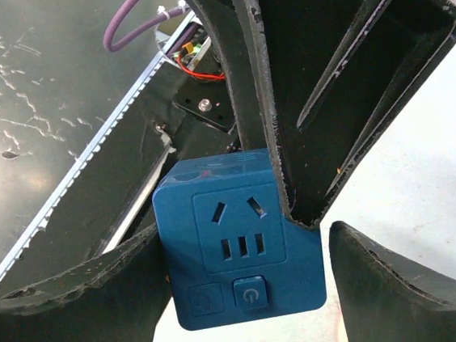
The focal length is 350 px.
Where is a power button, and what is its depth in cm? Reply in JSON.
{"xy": [250, 287], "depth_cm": 12.4}
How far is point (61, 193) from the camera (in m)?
0.336
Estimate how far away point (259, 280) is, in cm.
12.4
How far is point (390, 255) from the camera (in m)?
0.102
